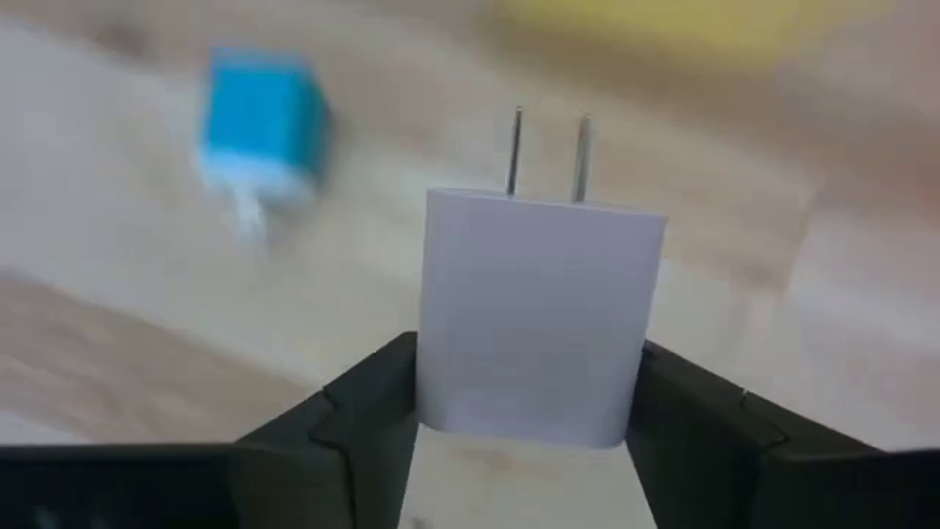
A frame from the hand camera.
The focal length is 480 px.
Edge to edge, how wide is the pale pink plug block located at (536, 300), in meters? Somewhere near 0.040 m.
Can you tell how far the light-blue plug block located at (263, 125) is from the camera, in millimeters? 147 mm.
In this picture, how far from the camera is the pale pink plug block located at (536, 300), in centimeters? Looks like 8.2 cm.
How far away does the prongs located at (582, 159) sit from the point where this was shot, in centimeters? I'd say 18.0 cm.
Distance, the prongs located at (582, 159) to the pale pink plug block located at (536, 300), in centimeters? It comes to 11.3 cm.
